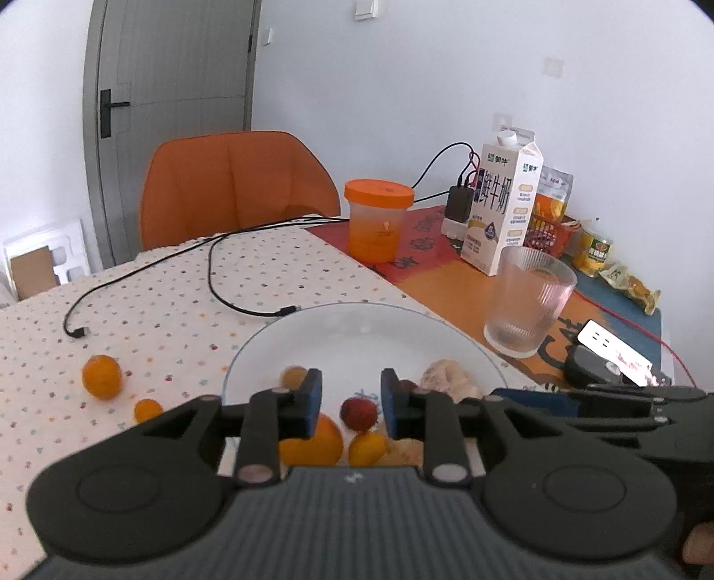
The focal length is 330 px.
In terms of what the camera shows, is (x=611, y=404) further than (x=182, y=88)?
No

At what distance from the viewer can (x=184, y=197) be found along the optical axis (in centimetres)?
60.3

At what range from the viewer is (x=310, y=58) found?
3.513 ft

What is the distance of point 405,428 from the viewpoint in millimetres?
97

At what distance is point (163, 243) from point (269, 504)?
630mm

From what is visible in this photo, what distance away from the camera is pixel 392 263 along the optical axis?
493 millimetres

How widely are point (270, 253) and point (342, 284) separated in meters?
0.133

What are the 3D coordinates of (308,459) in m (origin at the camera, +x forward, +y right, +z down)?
(0.177, -0.026, 0.095)

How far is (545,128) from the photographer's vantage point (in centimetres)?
59.5

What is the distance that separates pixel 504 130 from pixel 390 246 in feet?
0.822

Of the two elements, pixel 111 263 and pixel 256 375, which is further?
pixel 111 263

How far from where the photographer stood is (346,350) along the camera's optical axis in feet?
0.955

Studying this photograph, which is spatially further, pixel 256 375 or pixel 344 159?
pixel 344 159

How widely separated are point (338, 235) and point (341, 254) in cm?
9.3

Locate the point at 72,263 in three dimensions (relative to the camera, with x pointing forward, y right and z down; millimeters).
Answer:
(1161, -1347, -165)

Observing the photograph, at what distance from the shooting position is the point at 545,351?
1.099 feet

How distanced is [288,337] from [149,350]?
14.5cm

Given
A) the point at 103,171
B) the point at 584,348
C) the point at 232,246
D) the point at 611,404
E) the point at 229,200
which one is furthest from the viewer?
the point at 103,171

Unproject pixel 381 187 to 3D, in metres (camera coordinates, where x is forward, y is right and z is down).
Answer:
(0.456, 0.041, -0.157)

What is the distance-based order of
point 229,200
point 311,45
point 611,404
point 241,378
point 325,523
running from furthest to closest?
point 311,45, point 229,200, point 241,378, point 611,404, point 325,523

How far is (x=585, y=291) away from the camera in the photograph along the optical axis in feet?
1.604

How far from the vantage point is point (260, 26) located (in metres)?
1.235

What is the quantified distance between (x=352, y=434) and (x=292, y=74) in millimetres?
1456
